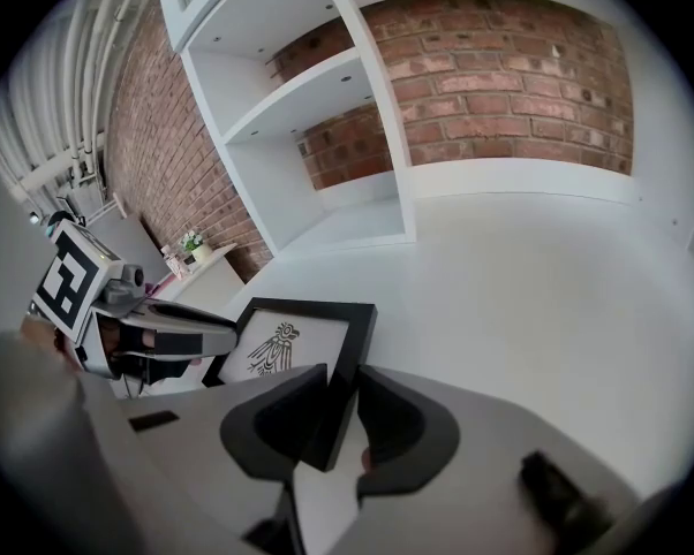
Please tell me the depth of the point at column 279, row 173 as seen from the camera. Answer in inches. Return JSON. -> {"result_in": 13.7}
How far off is the point at column 431, row 195 from whoever took this picture (inches)? Return JSON. -> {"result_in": 15.3}
Tell me the distance from the camera to the point at column 429, row 229. Answer in inches. Return JSON. -> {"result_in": 10.3}
does the point at column 302, row 359 sit further than 9 in away from the lens
Return JSON. -> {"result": false}
Which one is more distant from the lens: the point at column 287, row 258 or the point at column 431, row 369? Return JSON. -> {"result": "point at column 287, row 258"}
how far between the point at column 431, row 195 and the point at column 287, row 258
Answer in inches. Return JSON. -> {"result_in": 14.7}
How far does the camera sit from the point at column 293, row 248 (inches)? Return JSON. -> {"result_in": 13.4}
Estimate, in the real 3D scene, the distance from the point at column 279, row 173 to the point at column 302, row 359. Answer in inches. Return JSON. -> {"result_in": 15.5}
